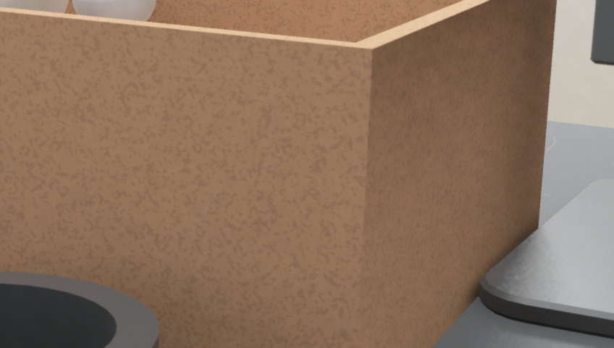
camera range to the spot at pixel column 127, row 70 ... 18.0 inches
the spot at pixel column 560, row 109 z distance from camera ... 153.6 inches
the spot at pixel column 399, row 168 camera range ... 18.4 inches
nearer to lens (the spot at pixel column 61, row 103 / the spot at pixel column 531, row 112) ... The spot at pixel column 61, row 103
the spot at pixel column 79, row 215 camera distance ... 18.7 inches
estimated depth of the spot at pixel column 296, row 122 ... 17.4 inches
